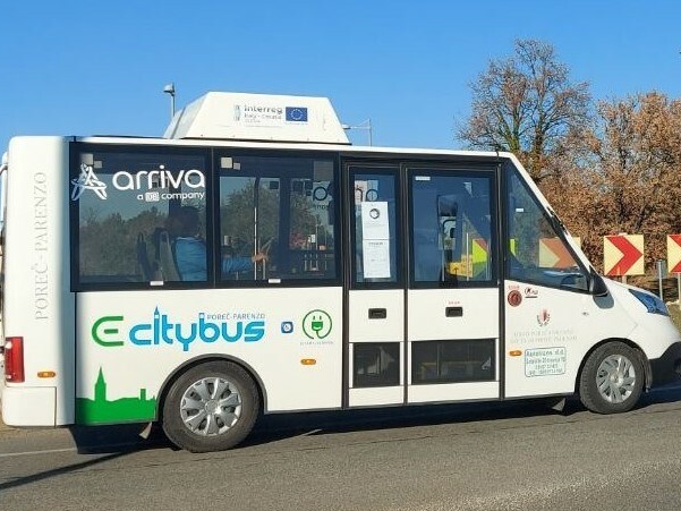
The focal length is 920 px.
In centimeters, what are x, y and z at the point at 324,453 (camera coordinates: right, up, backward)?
(-14, -176, -820)

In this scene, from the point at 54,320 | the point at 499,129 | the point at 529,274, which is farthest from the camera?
the point at 499,129

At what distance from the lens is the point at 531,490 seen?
659 cm

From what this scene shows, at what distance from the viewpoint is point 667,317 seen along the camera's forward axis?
10.0 metres

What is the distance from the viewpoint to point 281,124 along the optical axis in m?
8.70

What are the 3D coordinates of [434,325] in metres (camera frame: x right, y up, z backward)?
(0.90, -0.67, -8.82)

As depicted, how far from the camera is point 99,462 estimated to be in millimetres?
8092

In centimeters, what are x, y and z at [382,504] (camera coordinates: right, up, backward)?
(29, -170, -631)

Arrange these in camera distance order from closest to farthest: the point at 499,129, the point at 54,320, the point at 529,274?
the point at 54,320
the point at 529,274
the point at 499,129

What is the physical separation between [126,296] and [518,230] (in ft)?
12.7

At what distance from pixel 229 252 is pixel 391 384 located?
6.50 feet

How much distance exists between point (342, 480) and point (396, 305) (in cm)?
214

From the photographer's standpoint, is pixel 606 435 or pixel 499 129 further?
pixel 499 129

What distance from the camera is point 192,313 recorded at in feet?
26.7

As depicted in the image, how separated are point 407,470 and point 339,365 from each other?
1502 millimetres

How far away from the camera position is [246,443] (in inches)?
347

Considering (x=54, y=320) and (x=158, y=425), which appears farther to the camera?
(x=158, y=425)

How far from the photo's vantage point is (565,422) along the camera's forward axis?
9.38m

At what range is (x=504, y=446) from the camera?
27.0ft

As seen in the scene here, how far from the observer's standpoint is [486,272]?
9062mm

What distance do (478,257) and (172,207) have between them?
3008 millimetres

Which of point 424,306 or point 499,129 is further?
point 499,129

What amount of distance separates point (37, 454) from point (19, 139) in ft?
9.57
